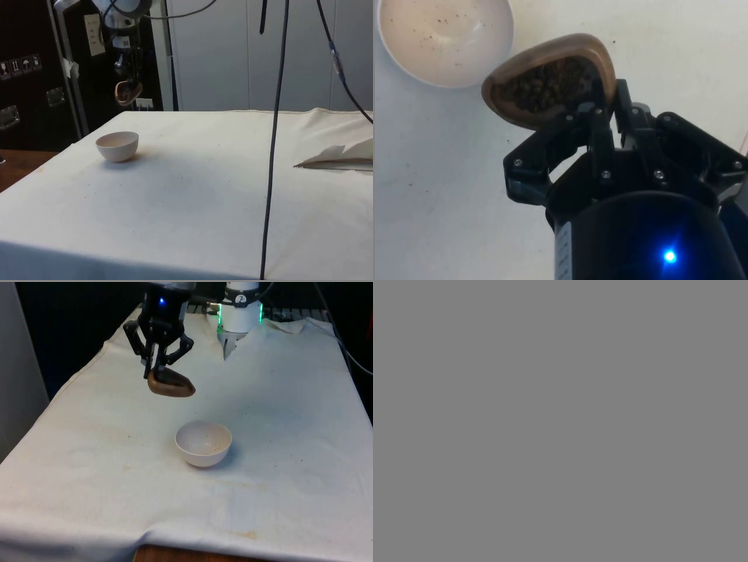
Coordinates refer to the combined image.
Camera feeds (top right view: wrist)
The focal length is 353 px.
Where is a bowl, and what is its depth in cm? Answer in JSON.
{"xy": [444, 40], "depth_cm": 37.6}
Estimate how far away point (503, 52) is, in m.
0.36
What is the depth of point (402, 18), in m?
0.34
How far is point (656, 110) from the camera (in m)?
0.51
